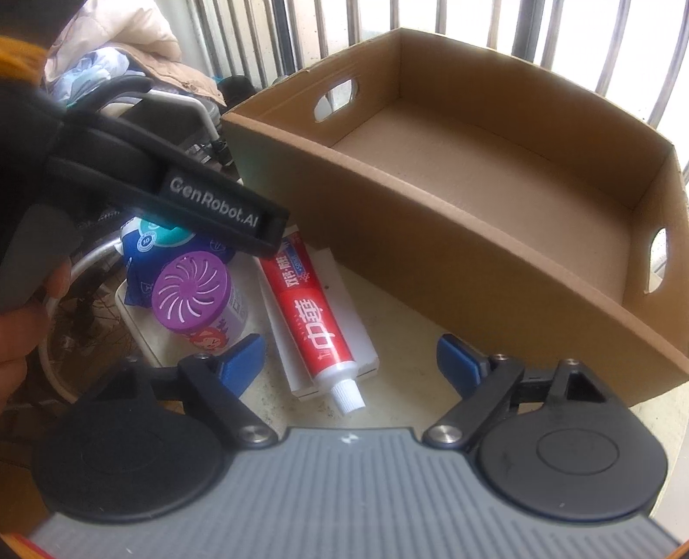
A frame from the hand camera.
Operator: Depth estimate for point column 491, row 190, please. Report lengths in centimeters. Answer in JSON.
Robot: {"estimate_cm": 31.3}
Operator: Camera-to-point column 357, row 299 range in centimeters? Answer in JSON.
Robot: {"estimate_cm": 25.6}
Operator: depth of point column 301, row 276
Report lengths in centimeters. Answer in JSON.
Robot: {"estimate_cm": 21.6}
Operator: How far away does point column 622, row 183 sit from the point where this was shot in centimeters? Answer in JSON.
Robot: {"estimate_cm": 27.3}
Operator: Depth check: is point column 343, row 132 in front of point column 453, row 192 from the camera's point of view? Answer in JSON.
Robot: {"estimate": false}
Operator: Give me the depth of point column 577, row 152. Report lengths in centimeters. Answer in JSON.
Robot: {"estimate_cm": 29.4}
